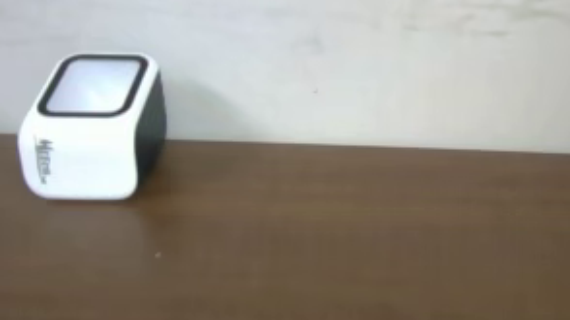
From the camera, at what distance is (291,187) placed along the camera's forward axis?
1.849 feet

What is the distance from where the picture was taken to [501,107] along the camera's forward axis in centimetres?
60.1

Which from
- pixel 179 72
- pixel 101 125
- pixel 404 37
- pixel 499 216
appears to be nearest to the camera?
pixel 499 216

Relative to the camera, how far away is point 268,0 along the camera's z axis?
602 millimetres

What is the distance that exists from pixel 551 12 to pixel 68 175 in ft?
1.438

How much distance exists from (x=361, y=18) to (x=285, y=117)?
125mm

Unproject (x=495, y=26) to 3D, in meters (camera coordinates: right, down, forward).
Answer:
(0.194, -0.125, 0.570)

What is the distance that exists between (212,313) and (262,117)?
0.284 meters

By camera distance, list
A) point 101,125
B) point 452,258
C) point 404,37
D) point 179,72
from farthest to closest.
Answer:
point 179,72, point 404,37, point 101,125, point 452,258

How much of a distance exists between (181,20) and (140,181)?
0.164 meters

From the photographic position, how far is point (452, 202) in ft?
1.705

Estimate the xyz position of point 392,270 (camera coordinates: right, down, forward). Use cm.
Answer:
(7.5, 7.7, 43.3)

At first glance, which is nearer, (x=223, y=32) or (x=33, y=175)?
(x=33, y=175)

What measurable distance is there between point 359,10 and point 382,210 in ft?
0.635

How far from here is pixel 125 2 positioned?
2.067 ft

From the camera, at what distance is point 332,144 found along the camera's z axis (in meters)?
0.649

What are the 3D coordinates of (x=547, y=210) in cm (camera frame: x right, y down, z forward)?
(21.8, 4.1, 49.6)

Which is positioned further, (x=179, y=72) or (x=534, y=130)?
(x=179, y=72)

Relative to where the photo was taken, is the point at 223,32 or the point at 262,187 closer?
the point at 262,187

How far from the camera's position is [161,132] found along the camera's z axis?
0.637m

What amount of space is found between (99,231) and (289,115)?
22.1cm

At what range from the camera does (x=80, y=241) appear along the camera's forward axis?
1.641 ft

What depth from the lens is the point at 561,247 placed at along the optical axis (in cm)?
44.4
